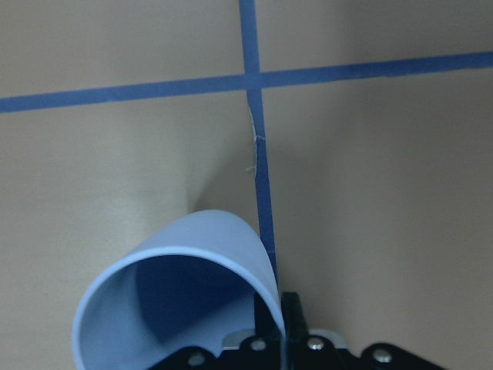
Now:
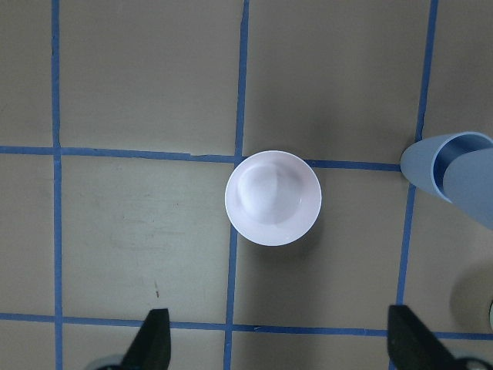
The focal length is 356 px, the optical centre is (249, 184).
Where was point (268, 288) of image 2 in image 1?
out of view
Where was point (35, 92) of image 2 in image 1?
out of view
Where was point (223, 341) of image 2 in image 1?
out of view
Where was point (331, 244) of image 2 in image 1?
out of view
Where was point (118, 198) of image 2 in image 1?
out of view
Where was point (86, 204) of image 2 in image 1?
out of view
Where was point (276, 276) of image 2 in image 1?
out of view
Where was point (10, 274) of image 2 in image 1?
out of view
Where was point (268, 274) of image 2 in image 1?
out of view
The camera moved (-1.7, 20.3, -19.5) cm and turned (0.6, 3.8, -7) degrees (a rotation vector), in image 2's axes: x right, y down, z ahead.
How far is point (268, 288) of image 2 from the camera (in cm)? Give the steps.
In image 1: out of view, so can't triangulate
Depth ≈ 50.3 cm
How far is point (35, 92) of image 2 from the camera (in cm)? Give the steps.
In image 1: out of view, so can't triangulate
Depth ≈ 46.5 cm
